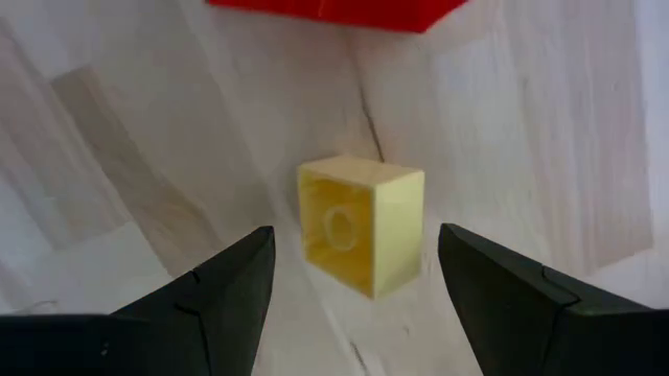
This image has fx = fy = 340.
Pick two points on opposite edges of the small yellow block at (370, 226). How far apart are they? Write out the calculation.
Actual size ≈ 3.5 cm
Edge pixels: (301, 224), (422, 229)
Apparent size = sqrt((422 - 301)^2 + (229 - 224)^2) = 121 px
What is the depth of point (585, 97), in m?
0.112
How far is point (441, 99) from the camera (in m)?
0.108
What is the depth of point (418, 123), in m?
0.109
